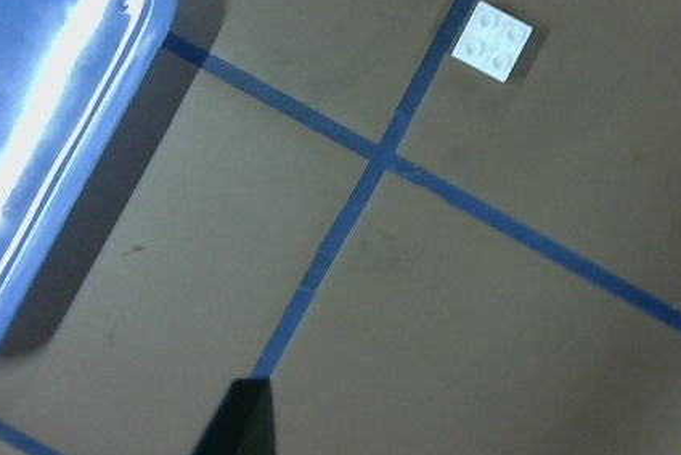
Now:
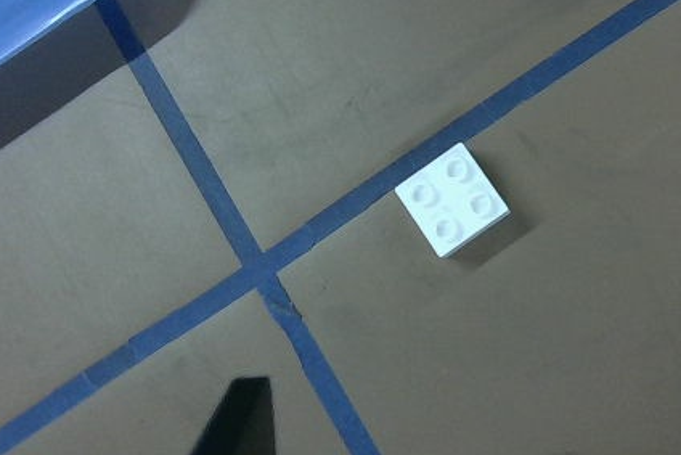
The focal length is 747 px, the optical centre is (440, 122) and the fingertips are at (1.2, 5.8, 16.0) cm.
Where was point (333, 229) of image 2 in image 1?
[417, 103]
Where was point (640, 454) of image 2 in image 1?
[677, 134]
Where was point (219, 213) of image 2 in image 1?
[332, 134]
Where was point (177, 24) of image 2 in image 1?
[222, 21]
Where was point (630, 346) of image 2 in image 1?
[642, 75]
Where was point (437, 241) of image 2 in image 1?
[497, 73]
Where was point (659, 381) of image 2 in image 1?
[668, 87]
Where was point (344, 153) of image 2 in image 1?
[397, 49]
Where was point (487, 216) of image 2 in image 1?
[522, 39]
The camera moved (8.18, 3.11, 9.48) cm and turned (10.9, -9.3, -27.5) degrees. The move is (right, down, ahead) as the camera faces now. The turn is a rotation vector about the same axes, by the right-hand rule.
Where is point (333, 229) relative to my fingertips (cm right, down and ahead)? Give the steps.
Match in image 1: (417, 103)
Lens distortion: small
Without the rotation = (417, 103) rotated by (-10.9, 9.3, 27.5) degrees = (512, 262)
Parallax in x = 512 - 333 = 179 px
Pixels from centre = 512 - 440 = 72 px
Depth = (focal length * move right - pixels from centre * move ahead) / parallax = (747 * 8.18 - 72 * 9.48) / 179 = (6110.46 - 682.56) / 179 = 5427.9 / 179 = 30.3 cm
Right of the camera = (x - centre x) * depth / focal length = (333 - 440) * 30.3 / 747 = -4.3 cm
Down from the camera = (y - centre y) * depth / focal length = (229 - 122) * 30.3 / 747 = 4.3 cm
Offset = (right, down, depth) - fingertips = (-4.3, 4.3, 30.3) - (1.2, 5.8, 16.0) = (-5.5, -1.5, 14.3) cm
Between the fingers? no
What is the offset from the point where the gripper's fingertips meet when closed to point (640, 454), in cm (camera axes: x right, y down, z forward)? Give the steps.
Match in image 1: (677, 134)
Lens distortion: small
Without the rotation = (677, 134) rotated by (-10.9, 9.3, 27.5) degrees = (754, 430)
Parallax in x = 754 - 640 = 114 px
Pixels from centre = 754 - 440 = 314 px
Depth = (focal length * move right - pixels from centre * move ahead) / parallax = (747 * 8.18 - 314 * 9.48) / 114 = (6110.46 - 2976.72) / 114 = 3133.74 / 114 = 27.5 cm
Right of the camera = (x - centre x) * depth / focal length = (640 - 440) * 27.5 / 747 = 7.4 cm
Down from the camera = (y - centre y) * depth / focal length = (454 - 122) * 27.5 / 747 = 12.2 cm
Offset = (right, down, depth) - fingertips = (7.4, 12.2, 27.5) - (1.2, 5.8, 16.0) = (6.2, 6.4, 11.5) cm
Between the fingers? no
